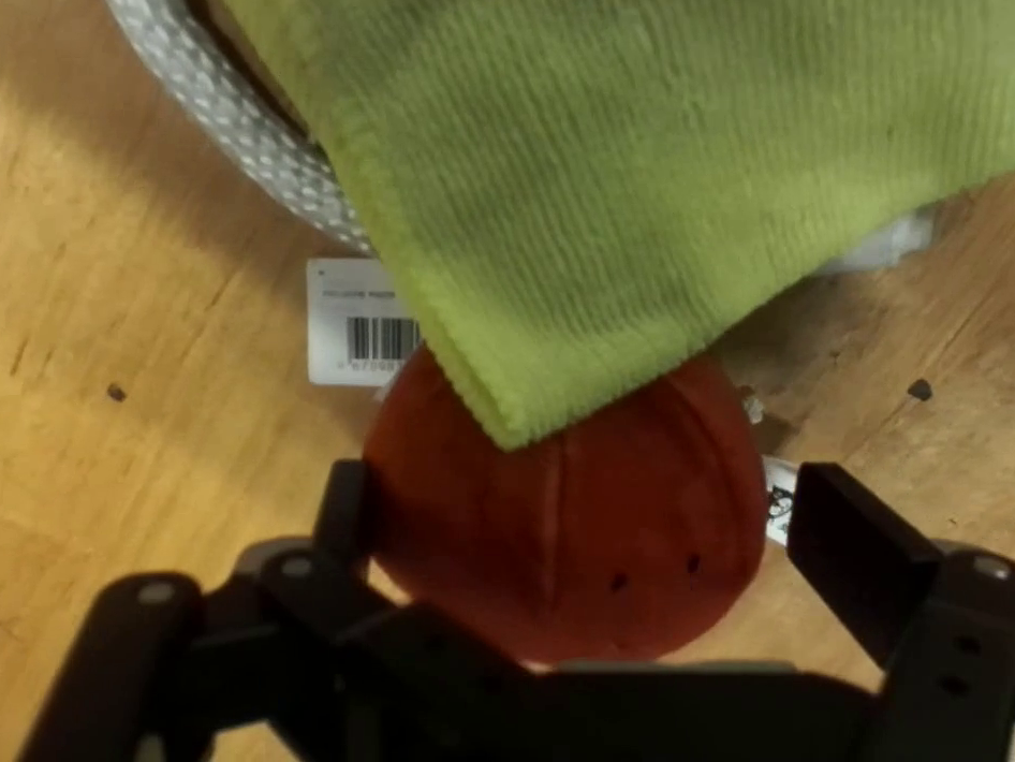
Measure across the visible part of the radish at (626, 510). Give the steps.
Physical size ≈ 7.0 cm
Endpoints: (376, 489), (765, 522)
Apparent size = √((765 − 376)² + (522 − 489)²) = 390 px
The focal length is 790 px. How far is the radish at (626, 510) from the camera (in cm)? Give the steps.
Depth = focal length × physical size / apparent size = 790 × 7.0 / 390 = 14.2 cm
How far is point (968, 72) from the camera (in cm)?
11.7
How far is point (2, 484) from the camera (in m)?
0.21
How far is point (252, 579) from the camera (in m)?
0.12
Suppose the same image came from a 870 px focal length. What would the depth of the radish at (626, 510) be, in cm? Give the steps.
Depth = focal length × physical size / apparent size = 870 × 7.0 / 390 = 15.6 cm
